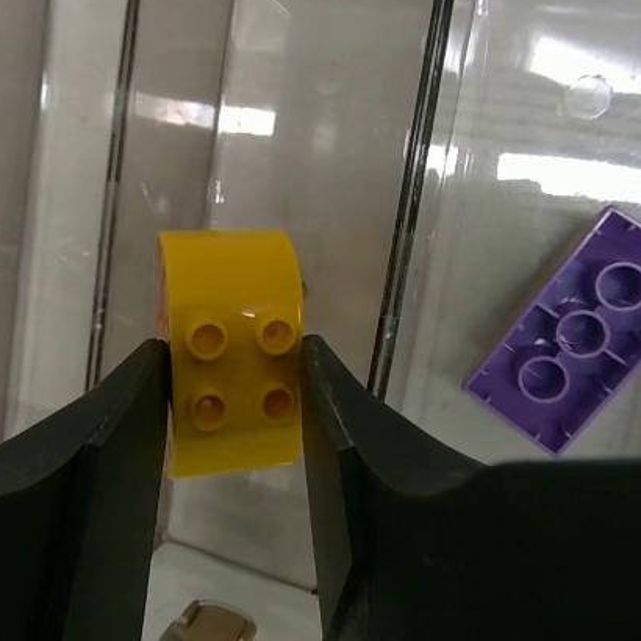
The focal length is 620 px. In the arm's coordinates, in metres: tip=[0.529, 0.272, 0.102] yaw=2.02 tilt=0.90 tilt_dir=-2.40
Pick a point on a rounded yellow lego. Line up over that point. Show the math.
Rounded yellow lego: pixel (229, 293)
Where the gripper would land: (236, 350)
Offset right in the picture ≈ 0.002 m
Offset up in the picture ≈ 0.014 m
Picture right, in the arm's axes = (cos(yaw), sin(yaw)) = (cos(2.02), sin(2.02)) = (-0.434, 0.901)
Picture up, in the arm's axes = (-sin(yaw), cos(yaw)) = (-0.901, -0.434)
Move = offset right × picture right + offset up × picture up = 0.002 × (-0.434, 0.901) + 0.014 × (-0.901, -0.434) = (-0.013, -0.004) m
Goal = tip + move = (0.529, 0.272) + (-0.013, -0.004) = (0.516, 0.268) m
Length of the move = √((-0.013)² + (-0.004)²) = 0.014 m
Lined up to begin with (within 0.02 m)? 0.014 < 0.02, so yes
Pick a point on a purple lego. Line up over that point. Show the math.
Purple lego: pixel (627, 285)
Where the gripper would land: (236, 350)
Offset right in the picture ≈ 0.092 m
Offset up in the picture ≈ 0.014 m
Picture right, in the arm's axes = (cos(yaw), sin(yaw)) = (cos(2.02), sin(2.02)) = (-0.434, 0.901)
Picture up, in the arm's axes = (-sin(yaw), cos(yaw)) = (-0.901, -0.434)
Move = offset right × picture right + offset up × picture up = 0.092 × (-0.434, 0.901) + 0.014 × (-0.901, -0.434) = (-0.053, 0.077) m
Goal = tip + move = (0.529, 0.272) + (-0.053, 0.077) = (0.476, 0.349) m
Length of the move = √((-0.053)² + 0.077²) = 0.093 m
Lined up to begin with (within 0.02 m)? 0.093 ≥ 0.02, so no
